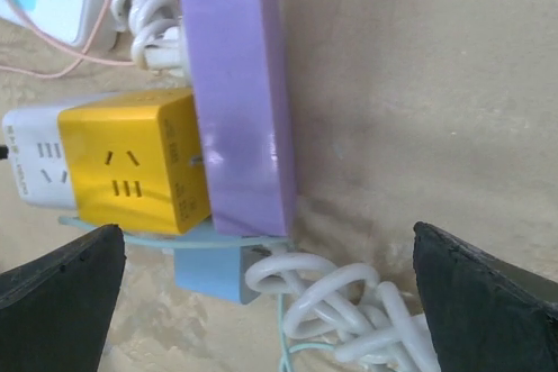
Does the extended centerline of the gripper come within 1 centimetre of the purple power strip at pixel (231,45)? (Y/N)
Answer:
N
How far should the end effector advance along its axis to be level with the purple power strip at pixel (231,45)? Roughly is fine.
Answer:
7 centimetres from the fingertips.
